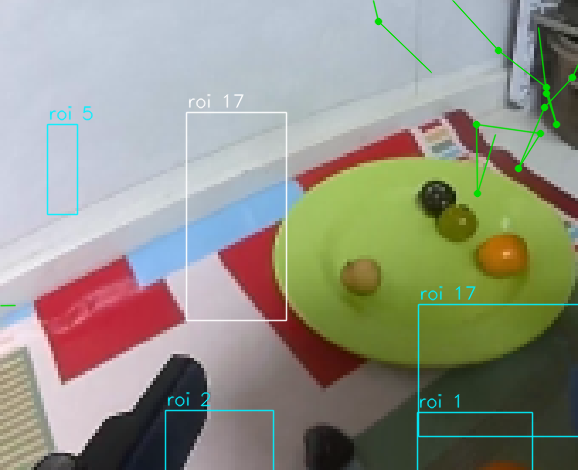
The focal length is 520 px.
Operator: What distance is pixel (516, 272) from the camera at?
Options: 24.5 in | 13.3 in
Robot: 13.3 in
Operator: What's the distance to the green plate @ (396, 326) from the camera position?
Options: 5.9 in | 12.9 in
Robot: 12.9 in
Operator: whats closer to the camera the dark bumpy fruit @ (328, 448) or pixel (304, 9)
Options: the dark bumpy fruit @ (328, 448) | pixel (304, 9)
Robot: the dark bumpy fruit @ (328, 448)
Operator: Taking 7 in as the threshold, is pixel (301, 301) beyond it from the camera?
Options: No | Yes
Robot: Yes
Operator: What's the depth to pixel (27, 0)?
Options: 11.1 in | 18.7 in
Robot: 11.1 in
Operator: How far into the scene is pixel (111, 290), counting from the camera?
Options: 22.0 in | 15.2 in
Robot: 15.2 in
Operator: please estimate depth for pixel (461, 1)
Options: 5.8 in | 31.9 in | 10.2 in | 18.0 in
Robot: 18.0 in
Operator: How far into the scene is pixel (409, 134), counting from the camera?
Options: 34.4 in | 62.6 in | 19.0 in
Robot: 19.0 in
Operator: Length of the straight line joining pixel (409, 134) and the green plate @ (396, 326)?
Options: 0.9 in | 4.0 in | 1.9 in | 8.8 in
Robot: 8.8 in
